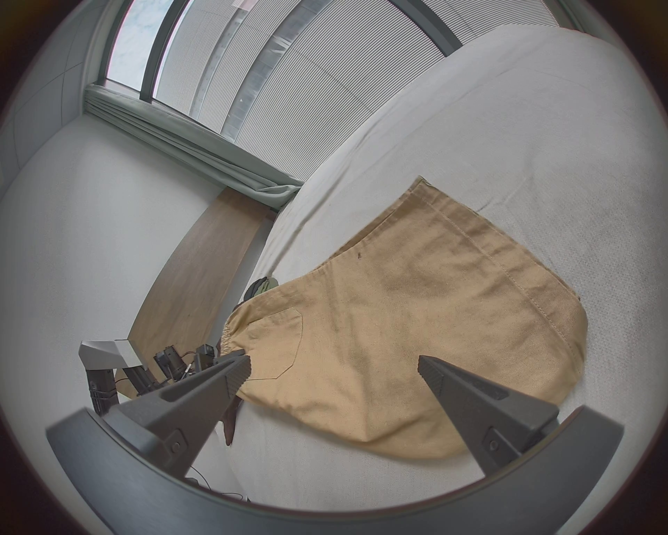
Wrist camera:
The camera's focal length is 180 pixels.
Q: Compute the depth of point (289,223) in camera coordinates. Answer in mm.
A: The depth is 837mm.
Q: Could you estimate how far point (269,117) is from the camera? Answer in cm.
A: 88.9cm or so.
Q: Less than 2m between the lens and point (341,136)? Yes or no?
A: yes
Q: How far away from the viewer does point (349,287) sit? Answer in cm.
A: It's 23.7cm away.
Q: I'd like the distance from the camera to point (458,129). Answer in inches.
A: Looks like 8.3in.
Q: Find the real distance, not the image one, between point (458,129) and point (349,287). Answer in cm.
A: Approximately 31.3cm.
